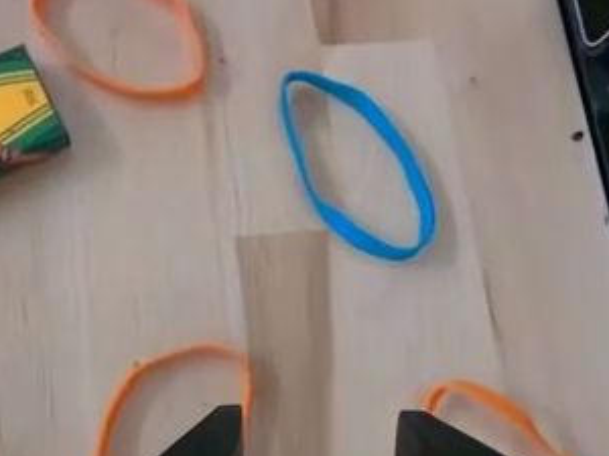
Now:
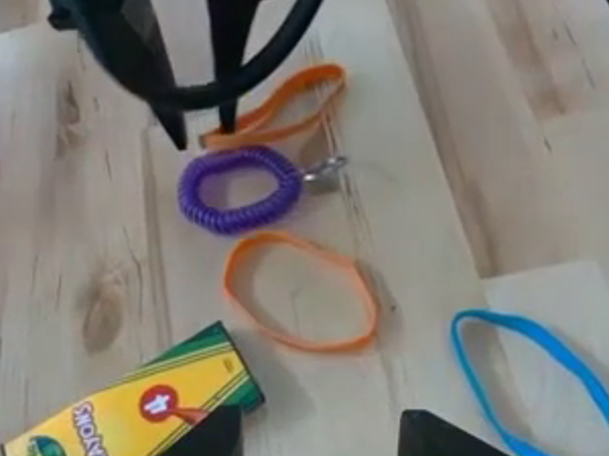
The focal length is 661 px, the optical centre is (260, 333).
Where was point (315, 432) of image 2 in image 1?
[123, 183]
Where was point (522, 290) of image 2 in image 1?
[359, 62]
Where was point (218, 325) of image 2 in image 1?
[20, 49]
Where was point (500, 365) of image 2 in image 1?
[324, 136]
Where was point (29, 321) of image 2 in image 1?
out of view
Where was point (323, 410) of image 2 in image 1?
[134, 161]
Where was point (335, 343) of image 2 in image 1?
[155, 89]
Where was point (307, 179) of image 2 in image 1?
out of view
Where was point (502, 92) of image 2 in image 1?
out of view
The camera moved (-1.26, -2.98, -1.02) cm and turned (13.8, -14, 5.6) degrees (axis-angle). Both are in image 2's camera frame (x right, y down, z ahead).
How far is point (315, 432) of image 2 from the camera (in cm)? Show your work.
Same point in image 1: (123, 183)
Lens distortion: small
With the camera's turn undone = (123, 183) rotated by (-13.8, 14, -5.6) degrees = (283, 352)
Disparity in y = 352 − 432 = -80 px
Pixels from centre = 352 − 333 = 19 px
Depth = (focal length × move down − pixels from centre × move ahead) / disparity = (661 × (-2.98) − 19 × (-1.02)) / (-80) = (-1969.78 − (-19.38)) / (-80) = -1950.4 / (-80) = 24.4 cm
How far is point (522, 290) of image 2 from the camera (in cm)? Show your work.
Same point in image 1: (359, 62)
Lens distortion: small
With the camera's turn undone = (359, 62) rotated by (-13.8, 14, -5.6) degrees = (501, 208)
Disparity in y = 208 − 290 = -82 px
Pixels from centre = 208 − 333 = -125 px
Depth = (focal length × move down − pixels from centre × move ahead) / disparity = (661 × (-2.98) − (-125) × (-1.02)) / (-82) = (-1969.78 − 127.5) / (-82) = -2097.28 / (-82) = 25.6 cm
